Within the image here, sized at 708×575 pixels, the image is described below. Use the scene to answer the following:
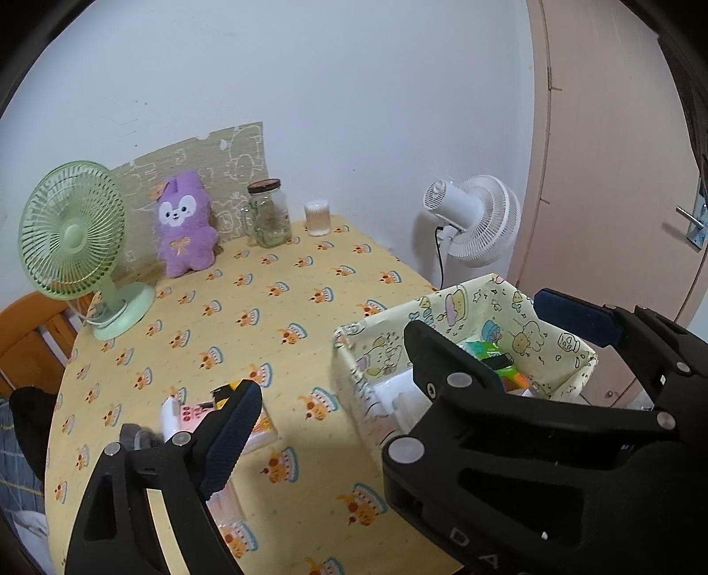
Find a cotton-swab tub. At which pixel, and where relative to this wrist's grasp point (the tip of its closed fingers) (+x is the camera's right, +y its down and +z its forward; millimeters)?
(317, 218), offset (-87, -237, 447)

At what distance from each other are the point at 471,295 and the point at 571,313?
0.16 metres

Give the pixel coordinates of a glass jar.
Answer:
[267,212]

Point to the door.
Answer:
(619, 177)

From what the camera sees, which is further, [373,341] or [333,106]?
[333,106]

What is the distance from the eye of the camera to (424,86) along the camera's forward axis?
22.95 inches

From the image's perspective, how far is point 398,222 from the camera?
2.727 ft

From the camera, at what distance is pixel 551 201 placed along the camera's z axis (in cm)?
85.4

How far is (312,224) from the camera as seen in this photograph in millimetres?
593

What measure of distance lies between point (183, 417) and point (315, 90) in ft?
2.29

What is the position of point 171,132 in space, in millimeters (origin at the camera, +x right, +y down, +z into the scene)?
(-410, -391, 400)

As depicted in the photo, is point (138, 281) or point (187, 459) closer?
point (187, 459)

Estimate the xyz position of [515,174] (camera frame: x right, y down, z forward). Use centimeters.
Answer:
(69.6, -59.0, 93.9)

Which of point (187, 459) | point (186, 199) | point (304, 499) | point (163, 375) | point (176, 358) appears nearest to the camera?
point (187, 459)

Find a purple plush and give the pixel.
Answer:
(183, 224)

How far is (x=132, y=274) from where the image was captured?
0.51m

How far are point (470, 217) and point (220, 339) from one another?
0.67 m

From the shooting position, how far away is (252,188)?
48.9 cm

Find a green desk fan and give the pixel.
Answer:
(75, 239)

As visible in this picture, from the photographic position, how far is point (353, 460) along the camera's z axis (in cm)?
22.4

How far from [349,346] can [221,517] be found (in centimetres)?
20.2

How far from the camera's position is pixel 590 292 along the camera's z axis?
801mm
